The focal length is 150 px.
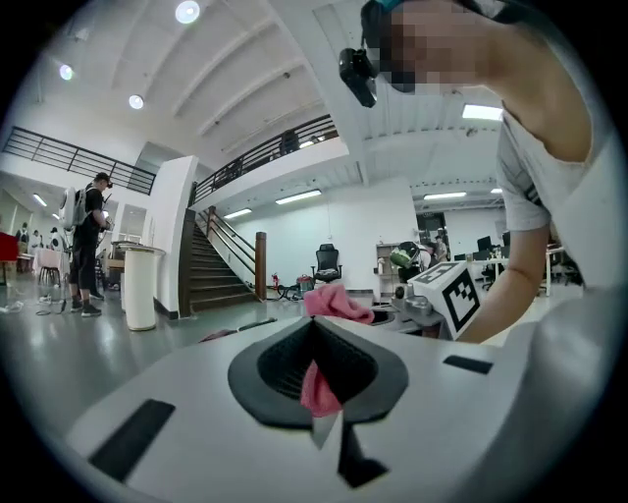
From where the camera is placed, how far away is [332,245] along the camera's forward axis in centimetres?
315.8

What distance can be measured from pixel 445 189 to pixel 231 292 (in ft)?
17.583

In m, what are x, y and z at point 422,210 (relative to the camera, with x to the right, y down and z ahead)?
(3.353, -1.149, 3.848)

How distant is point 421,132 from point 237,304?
3.922m

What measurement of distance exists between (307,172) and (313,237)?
1.422 metres

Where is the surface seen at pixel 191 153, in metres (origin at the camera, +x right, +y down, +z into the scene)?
(-3.927, -3.077, 3.511)

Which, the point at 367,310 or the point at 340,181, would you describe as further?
the point at 340,181

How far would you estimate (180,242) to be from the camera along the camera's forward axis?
4.376 feet

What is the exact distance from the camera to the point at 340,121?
149.9cm

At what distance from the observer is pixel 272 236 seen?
371.1cm

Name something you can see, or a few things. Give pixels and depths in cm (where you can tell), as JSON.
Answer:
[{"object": "standing person", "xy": [88, 245]}, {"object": "cloth", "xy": [337, 302], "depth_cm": 14.9}, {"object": "staircase", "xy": [211, 274], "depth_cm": 223.5}]

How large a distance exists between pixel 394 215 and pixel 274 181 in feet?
8.139

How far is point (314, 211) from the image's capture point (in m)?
3.392

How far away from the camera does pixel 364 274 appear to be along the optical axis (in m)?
2.881

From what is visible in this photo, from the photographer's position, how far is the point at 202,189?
3.764 meters

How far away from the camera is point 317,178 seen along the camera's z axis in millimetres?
2974

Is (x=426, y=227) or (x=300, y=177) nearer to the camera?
(x=300, y=177)

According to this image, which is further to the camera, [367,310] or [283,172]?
[283,172]
